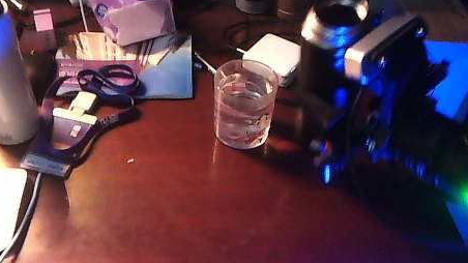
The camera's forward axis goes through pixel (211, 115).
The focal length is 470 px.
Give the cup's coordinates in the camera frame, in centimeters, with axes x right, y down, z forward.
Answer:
(4.0, -1.2, 56.2)
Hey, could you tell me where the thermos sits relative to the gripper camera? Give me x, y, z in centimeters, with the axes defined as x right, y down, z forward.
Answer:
(10.4, -4.3, 42.4)
